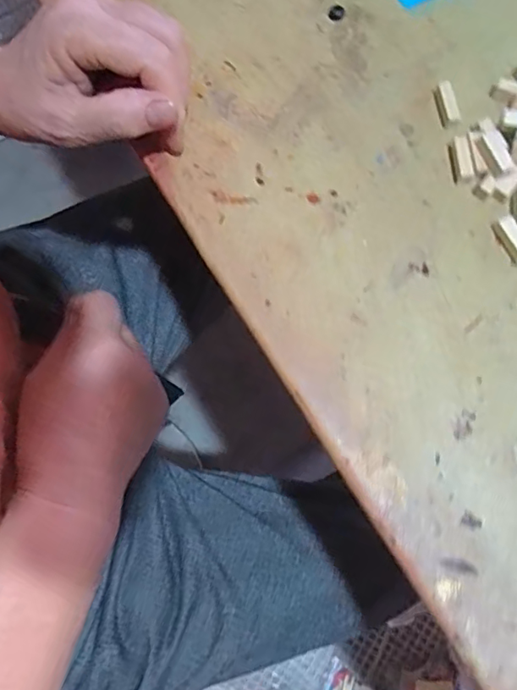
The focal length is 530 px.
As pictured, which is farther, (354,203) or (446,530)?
(354,203)

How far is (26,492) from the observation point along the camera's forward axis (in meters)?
0.26

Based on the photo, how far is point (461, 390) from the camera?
0.25 m

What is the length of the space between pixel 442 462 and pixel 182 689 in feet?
0.91

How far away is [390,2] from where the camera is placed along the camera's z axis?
325 mm

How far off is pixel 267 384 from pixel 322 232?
0.69 meters

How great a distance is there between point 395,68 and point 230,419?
2.434 feet

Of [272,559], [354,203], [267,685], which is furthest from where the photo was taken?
[267,685]

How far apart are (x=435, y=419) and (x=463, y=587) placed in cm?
7.1

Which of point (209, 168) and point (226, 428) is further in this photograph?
point (226, 428)

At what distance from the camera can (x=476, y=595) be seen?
0.23 meters

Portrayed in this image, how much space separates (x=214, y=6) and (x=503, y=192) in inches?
8.23

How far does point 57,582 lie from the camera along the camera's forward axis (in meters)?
0.25

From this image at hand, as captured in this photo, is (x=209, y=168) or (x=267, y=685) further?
(x=267, y=685)

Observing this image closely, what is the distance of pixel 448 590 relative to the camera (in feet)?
0.75

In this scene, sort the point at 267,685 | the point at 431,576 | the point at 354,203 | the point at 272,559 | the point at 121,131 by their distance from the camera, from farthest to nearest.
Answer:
1. the point at 267,685
2. the point at 272,559
3. the point at 354,203
4. the point at 121,131
5. the point at 431,576

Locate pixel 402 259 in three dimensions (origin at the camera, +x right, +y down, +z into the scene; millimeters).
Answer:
(75, -45, 274)

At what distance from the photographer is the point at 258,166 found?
0.29 meters

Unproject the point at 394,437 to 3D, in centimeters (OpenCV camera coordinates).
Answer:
(6.3, 4.3, 24.8)

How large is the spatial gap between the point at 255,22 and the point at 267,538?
1.214 feet

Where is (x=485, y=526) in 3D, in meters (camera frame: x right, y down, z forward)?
(0.100, 0.079, 0.235)

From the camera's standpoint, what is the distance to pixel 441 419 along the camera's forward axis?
0.25 m

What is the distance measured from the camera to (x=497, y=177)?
0.907 ft
